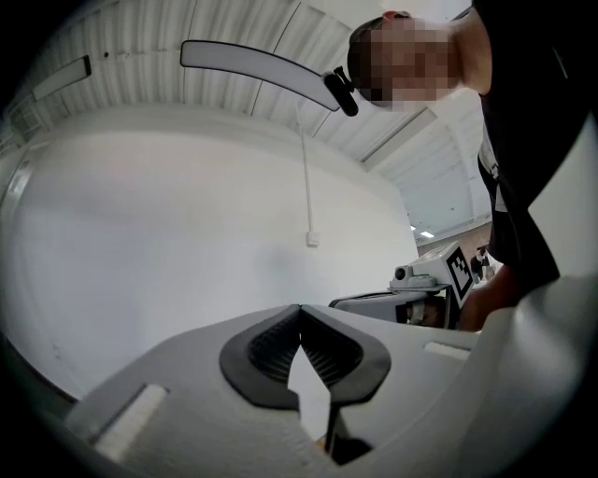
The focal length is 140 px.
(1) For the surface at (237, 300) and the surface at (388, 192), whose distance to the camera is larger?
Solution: It's the surface at (388, 192).
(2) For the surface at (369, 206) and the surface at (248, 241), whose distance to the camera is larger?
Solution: It's the surface at (369, 206).
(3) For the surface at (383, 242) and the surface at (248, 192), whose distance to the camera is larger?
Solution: It's the surface at (383, 242).
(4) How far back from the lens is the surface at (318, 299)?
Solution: Approximately 910 millimeters.
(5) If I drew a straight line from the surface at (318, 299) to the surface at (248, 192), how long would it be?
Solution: Close to 891 millimeters.
